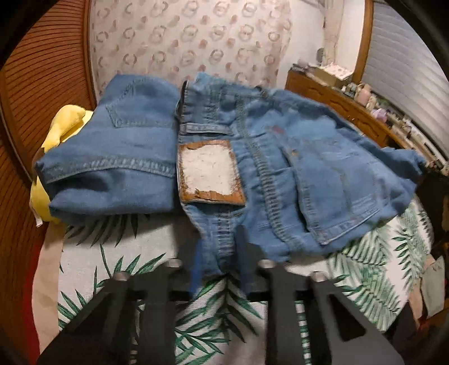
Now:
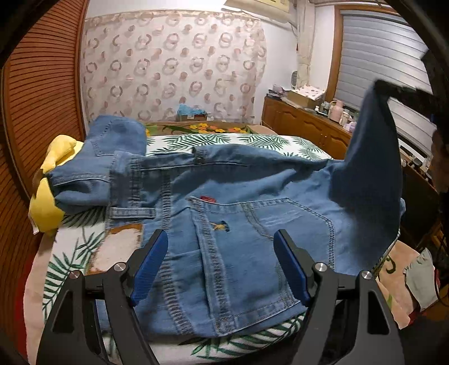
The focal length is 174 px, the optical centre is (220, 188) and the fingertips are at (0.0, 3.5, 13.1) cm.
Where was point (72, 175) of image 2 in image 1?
[76, 162]
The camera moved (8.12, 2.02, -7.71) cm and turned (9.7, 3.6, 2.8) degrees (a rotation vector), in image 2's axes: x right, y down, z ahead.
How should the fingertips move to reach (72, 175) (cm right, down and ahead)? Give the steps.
In image 1: (76, 162)
Lens distortion: large, but it has little effect on this depth
With the camera's turn undone = (76, 162) rotated by (-9.7, -3.6, -2.8) degrees = (57, 199)
Disparity in y = 199 - 175 = 24 px
Pixels from centre = 199 - 188 = 11 px
Depth = (focal length * move down - pixels from centre * move ahead) / disparity = (174 * 2.02 - 11 * (-7.71)) / 24 = (351.48 - (-84.81)) / 24 = 436.29 / 24 = 18.2 cm
Right of the camera: about -21.5 cm
Down from the camera: about -1.9 cm
From the fingertips = (right, down, depth) - fingertips = (-21.5, -1.9, 18.2) - (0.0, 3.5, 13.1) = (-21.5, -5.4, 5.1) cm
Would the fingertips close on that exact spot? no
